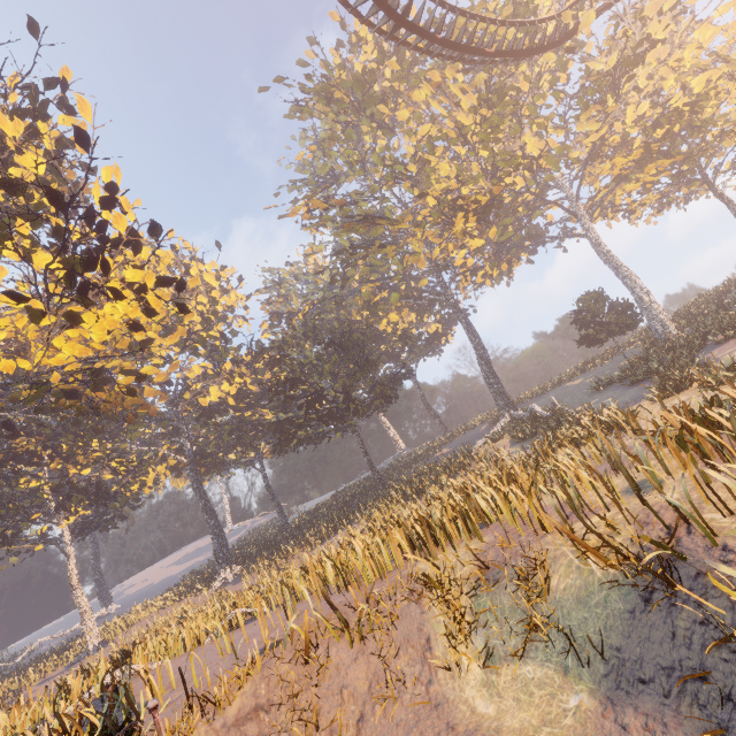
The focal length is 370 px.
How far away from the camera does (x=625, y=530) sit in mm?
5832

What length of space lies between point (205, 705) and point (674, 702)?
7177 mm

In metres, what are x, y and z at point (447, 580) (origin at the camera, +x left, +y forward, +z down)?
(-1.66, 7.62, 4.40)

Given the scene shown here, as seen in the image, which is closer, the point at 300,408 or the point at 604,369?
the point at 300,408

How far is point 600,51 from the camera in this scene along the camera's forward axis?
29.8 metres

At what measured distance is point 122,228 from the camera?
14.2 m

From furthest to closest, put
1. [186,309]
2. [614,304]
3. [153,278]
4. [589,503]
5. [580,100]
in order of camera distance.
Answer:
[614,304] > [580,100] > [186,309] > [153,278] > [589,503]

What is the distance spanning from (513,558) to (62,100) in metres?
28.4

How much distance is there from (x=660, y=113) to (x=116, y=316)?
37.0 metres

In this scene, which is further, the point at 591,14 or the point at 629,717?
the point at 591,14

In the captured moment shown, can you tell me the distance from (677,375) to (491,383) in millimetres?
18727

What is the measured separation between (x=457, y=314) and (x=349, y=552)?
96.8ft

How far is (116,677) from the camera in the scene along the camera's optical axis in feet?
41.9

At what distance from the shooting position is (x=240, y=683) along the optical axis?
691cm

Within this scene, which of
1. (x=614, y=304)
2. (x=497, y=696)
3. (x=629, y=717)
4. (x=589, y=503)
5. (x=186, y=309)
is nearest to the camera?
(x=629, y=717)

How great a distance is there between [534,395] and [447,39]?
3230 cm

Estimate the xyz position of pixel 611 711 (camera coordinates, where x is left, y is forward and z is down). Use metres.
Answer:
(-2.95, 4.47, 4.17)

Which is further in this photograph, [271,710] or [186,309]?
[186,309]

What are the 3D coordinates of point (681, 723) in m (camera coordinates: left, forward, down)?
(-3.30, 3.88, 3.75)

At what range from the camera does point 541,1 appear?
2845 centimetres

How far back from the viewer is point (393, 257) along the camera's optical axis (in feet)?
104

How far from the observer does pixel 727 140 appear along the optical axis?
26516 mm

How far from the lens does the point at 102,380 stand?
61.4ft
